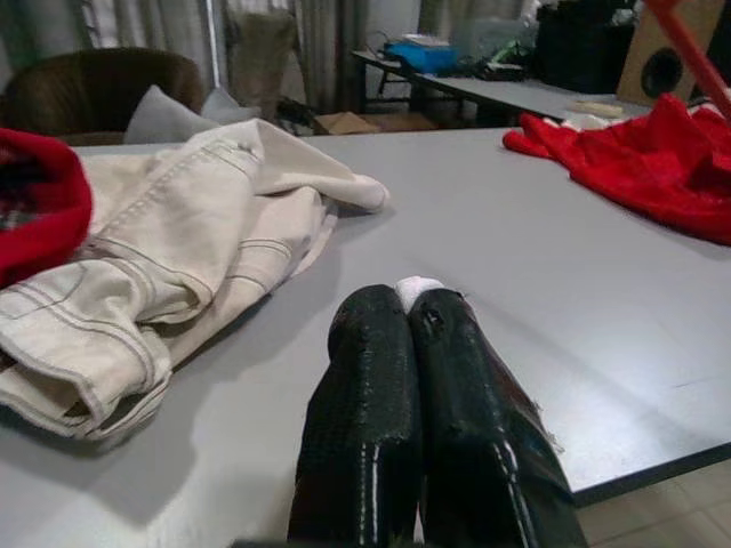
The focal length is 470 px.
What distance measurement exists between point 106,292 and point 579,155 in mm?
678

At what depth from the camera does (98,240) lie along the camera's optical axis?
0.319 metres

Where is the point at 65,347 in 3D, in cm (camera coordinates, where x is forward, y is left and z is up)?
(21.2, 13.8, -3.3)

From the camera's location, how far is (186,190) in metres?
0.344

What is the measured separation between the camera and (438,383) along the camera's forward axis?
0.067 meters

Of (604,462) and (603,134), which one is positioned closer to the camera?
(604,462)

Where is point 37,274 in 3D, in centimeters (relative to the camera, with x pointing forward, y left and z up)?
(26.4, 18.9, 0.0)

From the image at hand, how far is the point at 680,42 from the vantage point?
0.226 m

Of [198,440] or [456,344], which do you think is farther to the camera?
[198,440]

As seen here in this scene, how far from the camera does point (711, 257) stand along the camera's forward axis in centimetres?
45.1

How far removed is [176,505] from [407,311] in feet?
0.591

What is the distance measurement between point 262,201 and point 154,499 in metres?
0.242

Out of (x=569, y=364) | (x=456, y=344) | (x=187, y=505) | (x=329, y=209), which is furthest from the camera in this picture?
(x=329, y=209)

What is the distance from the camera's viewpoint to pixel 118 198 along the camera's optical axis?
0.372 metres

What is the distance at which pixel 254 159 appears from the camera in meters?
0.392

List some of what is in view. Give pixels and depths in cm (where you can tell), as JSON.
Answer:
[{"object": "bright red cloth", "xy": [40, 200], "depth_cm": 30.7}, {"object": "pale grey counter", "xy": [514, 252]}]

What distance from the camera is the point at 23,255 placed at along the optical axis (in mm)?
270

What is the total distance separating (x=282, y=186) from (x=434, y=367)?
1.206 ft
